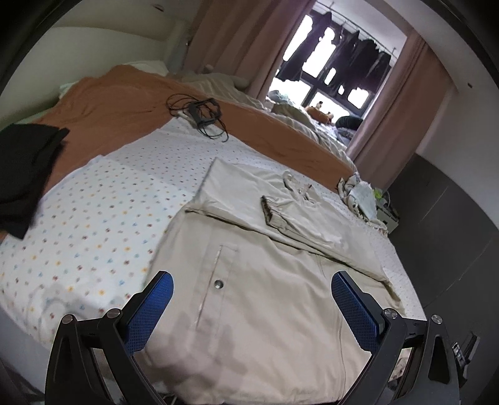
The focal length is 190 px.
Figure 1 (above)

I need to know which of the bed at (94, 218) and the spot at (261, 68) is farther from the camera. the spot at (261, 68)
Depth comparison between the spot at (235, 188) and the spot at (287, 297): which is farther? the spot at (235, 188)
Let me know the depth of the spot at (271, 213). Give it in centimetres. about 46.8 cm
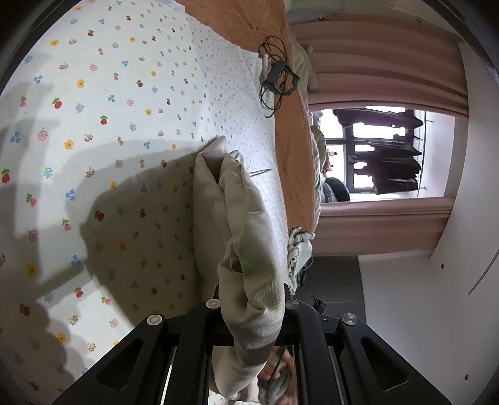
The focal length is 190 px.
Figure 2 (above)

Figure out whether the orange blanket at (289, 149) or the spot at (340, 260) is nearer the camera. the orange blanket at (289, 149)
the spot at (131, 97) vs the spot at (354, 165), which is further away the spot at (354, 165)
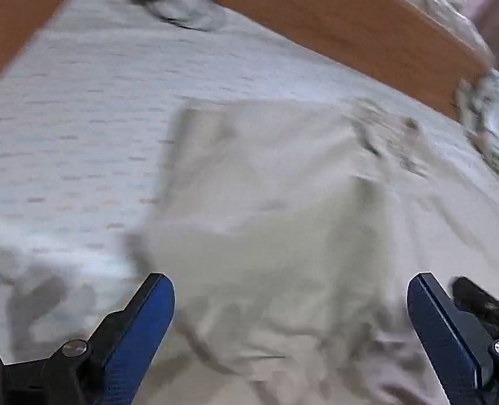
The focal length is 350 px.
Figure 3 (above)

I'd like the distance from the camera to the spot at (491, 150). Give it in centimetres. about 63.7 cm
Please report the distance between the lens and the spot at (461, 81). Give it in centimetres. about 74.9 cm
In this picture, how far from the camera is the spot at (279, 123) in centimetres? about 45.4 cm
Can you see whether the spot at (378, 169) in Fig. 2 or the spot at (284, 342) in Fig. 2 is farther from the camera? the spot at (378, 169) in Fig. 2
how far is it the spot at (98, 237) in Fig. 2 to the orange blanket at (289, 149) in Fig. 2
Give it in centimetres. about 82.5 cm
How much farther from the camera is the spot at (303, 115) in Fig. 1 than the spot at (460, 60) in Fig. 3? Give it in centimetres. 40.3 cm
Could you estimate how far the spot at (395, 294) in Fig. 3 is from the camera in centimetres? about 36.5 cm
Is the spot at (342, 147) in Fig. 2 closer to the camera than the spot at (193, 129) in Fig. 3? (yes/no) no
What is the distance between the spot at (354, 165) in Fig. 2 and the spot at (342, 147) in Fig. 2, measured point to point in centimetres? about 32.8 cm
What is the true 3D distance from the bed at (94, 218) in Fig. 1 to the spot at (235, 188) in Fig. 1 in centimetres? about 35.5 cm
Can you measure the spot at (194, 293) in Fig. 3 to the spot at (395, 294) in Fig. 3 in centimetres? about 23.1 cm
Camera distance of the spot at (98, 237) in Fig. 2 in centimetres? about 10.8 cm
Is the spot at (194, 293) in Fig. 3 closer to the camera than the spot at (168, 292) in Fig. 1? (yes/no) no
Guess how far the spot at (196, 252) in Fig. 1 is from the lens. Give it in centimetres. about 29.7 cm
